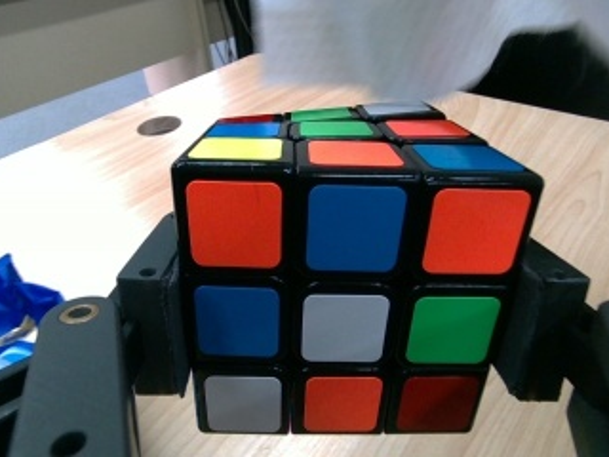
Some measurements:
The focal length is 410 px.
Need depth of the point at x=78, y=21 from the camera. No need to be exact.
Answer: Its depth is about 1.39 m.
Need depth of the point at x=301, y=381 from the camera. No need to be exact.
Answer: Its depth is about 0.08 m.
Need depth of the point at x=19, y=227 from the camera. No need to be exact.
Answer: Its depth is about 0.32 m.
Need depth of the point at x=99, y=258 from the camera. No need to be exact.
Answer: Its depth is about 0.29 m.
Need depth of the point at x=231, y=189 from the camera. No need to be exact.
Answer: Its depth is about 0.07 m.
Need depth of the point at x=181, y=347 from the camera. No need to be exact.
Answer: Its depth is about 0.08 m.
